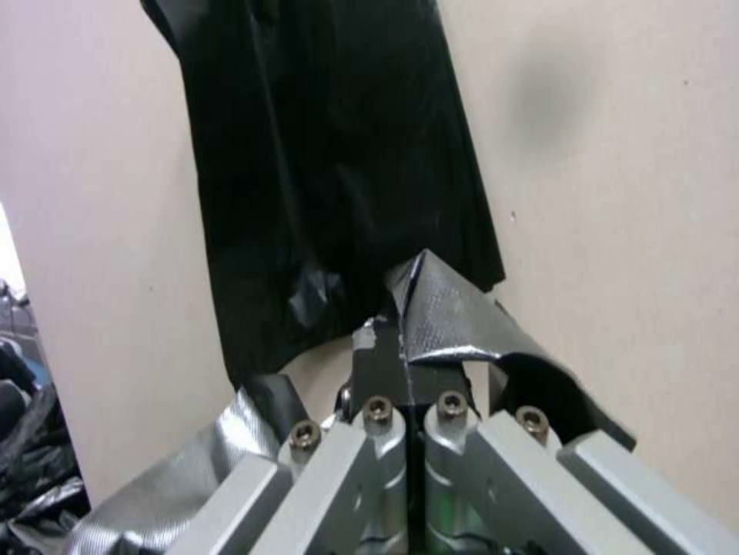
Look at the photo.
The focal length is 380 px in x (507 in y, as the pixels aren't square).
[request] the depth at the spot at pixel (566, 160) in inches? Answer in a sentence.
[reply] Its depth is about 14.8 in.
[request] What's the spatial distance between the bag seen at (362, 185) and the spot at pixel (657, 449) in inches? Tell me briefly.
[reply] 15.0 in or so.
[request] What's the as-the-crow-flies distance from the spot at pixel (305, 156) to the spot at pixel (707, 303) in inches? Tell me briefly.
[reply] roughly 16.4 in
